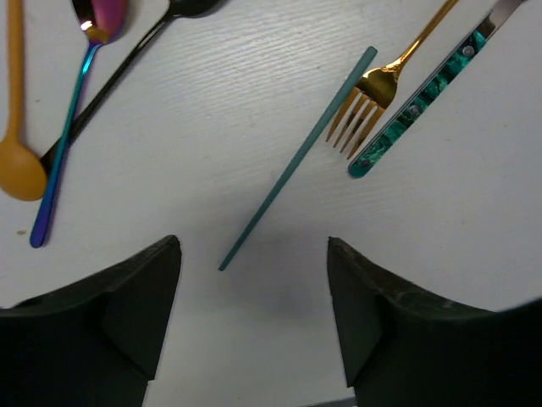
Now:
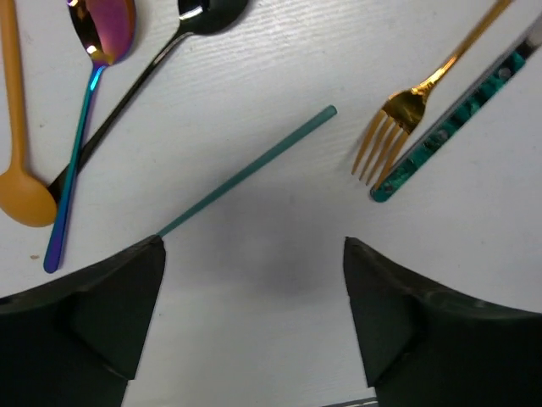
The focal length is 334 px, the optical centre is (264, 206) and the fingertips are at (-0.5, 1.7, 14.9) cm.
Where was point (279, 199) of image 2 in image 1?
[261, 176]
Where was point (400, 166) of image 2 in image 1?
[376, 141]
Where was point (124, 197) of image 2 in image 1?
[112, 173]
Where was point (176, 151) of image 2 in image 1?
[163, 127]
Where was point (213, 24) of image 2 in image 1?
[198, 5]
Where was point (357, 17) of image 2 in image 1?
[330, 1]
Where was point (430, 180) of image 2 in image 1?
[406, 155]
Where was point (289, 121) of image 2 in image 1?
[270, 98]
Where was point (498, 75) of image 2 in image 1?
[462, 52]
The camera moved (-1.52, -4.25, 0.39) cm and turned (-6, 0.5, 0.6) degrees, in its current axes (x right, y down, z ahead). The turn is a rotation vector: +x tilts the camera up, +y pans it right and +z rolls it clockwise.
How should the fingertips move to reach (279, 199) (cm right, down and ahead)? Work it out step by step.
Same point in image 1: (261, 176)
Lens distortion: small
Corrected for the turn = (261, 176) rotated by (6, -0.5, -0.6) degrees = (258, 140)
Parallax in y = 140 - 199 = -59 px
Pixels from centre = 140 - 206 = -66 px
Depth = (focal length * move down - pixels from centre * move ahead) / parallax = (334 * (-4.25) - (-66) * 0.39) / (-59) = (-1419.5 - (-25.74)) / (-59) = -1393.76 / (-59) = 23.6 cm
Right of the camera = (x - centre x) * depth / focal length = (279 - 264) * 23.6 / 334 = 1.1 cm
Down from the camera = (y - centre y) * depth / focal length = (199 - 206) * 23.6 / 334 = -0.5 cm
Offset = (right, down, depth) - fingertips = (1.1, -0.5, 23.6) - (-0.5, 1.7, 14.9) = (1.6, -2.2, 8.7) cm
Would the fingertips close on that exact spot? no
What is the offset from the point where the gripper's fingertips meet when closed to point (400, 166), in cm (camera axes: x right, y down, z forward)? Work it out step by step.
Same point in image 1: (376, 141)
Lens distortion: small
Corrected for the turn = (376, 141) rotated by (6, -0.5, -0.6) degrees = (375, 103)
Parallax in y = 103 - 166 = -63 px
Pixels from centre = 103 - 206 = -103 px
Depth = (focal length * move down - pixels from centre * move ahead) / parallax = (334 * (-4.25) - (-103) * 0.39) / (-63) = (-1419.5 - (-40.17)) / (-63) = -1379.33 / (-63) = 21.9 cm
Right of the camera = (x - centre x) * depth / focal length = (400 - 264) * 21.9 / 334 = 8.9 cm
Down from the camera = (y - centre y) * depth / focal length = (166 - 206) * 21.9 / 334 = -2.6 cm
Offset = (right, down, depth) - fingertips = (8.9, -2.6, 21.9) - (-0.5, 1.7, 14.9) = (9.4, -4.3, 7.0) cm
Would the fingertips close on that exact spot? no
